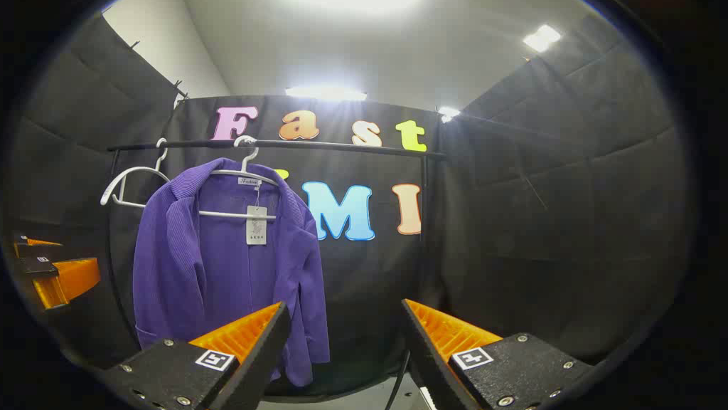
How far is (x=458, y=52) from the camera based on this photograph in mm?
1750

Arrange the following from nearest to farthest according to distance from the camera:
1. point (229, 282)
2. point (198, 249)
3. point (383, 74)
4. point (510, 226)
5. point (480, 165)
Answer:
point (198, 249) → point (229, 282) → point (510, 226) → point (480, 165) → point (383, 74)

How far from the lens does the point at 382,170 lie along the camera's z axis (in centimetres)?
119.2

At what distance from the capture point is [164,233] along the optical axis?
263mm

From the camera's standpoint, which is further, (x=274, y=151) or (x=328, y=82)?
(x=328, y=82)

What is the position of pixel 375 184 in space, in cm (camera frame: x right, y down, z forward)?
(5.7, -12.1, 115.6)

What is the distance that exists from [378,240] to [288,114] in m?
0.960

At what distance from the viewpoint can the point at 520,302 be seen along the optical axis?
1.982 feet

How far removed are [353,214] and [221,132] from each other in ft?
3.070

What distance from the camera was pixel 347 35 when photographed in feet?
5.456

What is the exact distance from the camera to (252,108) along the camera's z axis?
3.794 feet

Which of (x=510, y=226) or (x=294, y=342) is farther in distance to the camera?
(x=510, y=226)

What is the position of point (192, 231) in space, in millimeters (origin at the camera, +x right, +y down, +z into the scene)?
(-282, 52, 297)

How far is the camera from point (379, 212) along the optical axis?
1.108 metres

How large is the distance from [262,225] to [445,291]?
3.010 feet

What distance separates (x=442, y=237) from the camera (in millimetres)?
1108

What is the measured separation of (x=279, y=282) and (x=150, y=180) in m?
1.085

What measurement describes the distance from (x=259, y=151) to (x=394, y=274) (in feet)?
3.233

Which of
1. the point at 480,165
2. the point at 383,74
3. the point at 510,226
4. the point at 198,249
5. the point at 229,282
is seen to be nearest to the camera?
the point at 198,249

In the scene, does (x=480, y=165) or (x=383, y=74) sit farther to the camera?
(x=383, y=74)

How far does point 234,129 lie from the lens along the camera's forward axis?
3.601 feet

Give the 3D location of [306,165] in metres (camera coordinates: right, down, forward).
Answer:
(-0.294, -0.229, 1.120)

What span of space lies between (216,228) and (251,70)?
2.781 meters
